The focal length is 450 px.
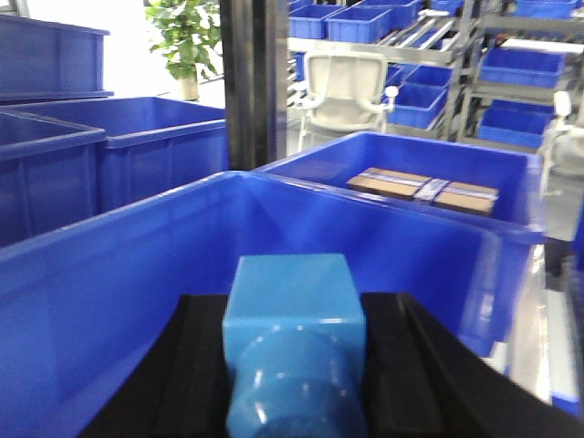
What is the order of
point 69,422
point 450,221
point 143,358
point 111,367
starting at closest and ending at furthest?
1. point 143,358
2. point 69,422
3. point 111,367
4. point 450,221

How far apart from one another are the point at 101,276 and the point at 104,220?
0.168 feet

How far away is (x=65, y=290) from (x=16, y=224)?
29.7 cm

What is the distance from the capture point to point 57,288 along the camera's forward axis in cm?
37.1

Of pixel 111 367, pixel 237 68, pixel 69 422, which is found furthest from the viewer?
pixel 237 68

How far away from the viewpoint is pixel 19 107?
84.7 centimetres

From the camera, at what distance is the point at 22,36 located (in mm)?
1020

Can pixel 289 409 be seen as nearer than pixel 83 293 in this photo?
Yes

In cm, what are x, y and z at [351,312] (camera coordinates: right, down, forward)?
(1.2, 2.2, 9.3)

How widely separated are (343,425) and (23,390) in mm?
372

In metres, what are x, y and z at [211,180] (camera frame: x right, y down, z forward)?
(-0.096, -0.028, 0.525)

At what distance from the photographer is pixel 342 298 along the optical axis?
0.098 metres

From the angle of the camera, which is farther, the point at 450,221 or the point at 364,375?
the point at 450,221

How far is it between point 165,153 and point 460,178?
1.811 ft

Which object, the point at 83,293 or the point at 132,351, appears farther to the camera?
the point at 132,351

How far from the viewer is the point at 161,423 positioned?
0.229ft

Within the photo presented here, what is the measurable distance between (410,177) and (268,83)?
334 millimetres

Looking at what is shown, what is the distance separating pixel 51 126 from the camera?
0.689 meters

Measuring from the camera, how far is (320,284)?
0.103 m

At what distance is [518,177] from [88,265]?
73.4cm

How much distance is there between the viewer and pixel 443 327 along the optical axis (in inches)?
3.63

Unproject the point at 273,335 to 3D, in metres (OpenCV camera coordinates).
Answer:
(-0.004, 0.026, 0.091)

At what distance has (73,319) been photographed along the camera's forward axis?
391 mm
